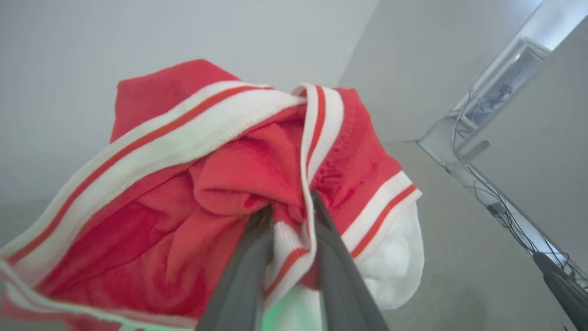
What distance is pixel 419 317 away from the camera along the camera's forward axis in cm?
27.7

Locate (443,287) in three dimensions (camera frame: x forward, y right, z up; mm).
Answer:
(323, 223, -189)

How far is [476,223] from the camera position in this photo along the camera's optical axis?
0.48 m

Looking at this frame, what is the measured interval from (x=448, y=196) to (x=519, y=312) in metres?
0.24

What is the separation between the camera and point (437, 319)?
28.4 cm

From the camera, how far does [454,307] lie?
1.006 ft

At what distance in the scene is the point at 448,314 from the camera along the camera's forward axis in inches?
11.63

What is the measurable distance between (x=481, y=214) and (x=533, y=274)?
0.475ft

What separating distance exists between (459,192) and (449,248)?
0.22m

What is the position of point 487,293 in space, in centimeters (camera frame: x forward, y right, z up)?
(35.2, 31.7, -21.9)

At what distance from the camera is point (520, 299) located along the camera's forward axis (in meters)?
0.38

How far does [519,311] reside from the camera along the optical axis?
35.7cm

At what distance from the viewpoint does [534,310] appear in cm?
37.3

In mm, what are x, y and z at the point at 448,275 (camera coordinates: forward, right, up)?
(345, 244, -182)

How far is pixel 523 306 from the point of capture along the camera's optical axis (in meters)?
0.37
